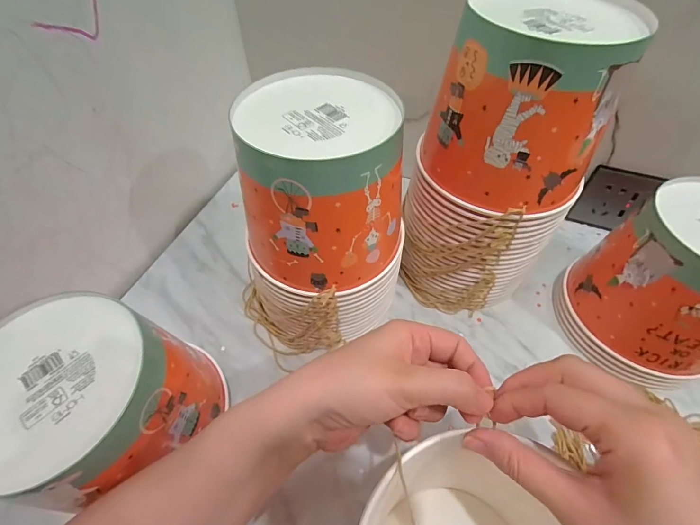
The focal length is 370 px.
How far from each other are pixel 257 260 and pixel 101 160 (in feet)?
0.644

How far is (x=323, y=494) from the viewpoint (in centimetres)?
32.6

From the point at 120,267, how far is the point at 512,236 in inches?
17.03

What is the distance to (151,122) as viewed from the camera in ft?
1.385

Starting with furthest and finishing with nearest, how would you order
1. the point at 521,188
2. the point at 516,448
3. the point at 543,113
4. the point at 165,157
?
1. the point at 165,157
2. the point at 521,188
3. the point at 543,113
4. the point at 516,448

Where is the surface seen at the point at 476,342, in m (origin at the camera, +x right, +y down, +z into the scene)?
(0.144, 0.091, 0.416)

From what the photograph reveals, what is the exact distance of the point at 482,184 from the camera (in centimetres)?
31.2

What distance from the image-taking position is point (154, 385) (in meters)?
0.256

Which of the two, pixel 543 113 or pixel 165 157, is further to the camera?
pixel 165 157

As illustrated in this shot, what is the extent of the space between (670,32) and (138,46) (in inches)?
20.83

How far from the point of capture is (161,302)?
0.440m

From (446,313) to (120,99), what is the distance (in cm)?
42.4

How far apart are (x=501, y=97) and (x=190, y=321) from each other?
38.5cm

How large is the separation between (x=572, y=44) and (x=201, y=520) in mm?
367

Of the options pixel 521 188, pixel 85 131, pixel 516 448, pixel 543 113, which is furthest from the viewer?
pixel 85 131

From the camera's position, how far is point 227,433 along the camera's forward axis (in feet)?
0.711

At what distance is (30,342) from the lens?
10.47 inches

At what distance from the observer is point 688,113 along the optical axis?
0.396m

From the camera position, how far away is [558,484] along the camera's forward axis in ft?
0.598

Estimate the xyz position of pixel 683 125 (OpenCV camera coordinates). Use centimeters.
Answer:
(37.0, -15.2, 40.6)

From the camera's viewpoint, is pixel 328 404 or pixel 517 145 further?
pixel 517 145

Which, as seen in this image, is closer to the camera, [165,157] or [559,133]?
[559,133]

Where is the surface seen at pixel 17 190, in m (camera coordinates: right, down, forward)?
(-0.285, -0.062, 0.313)
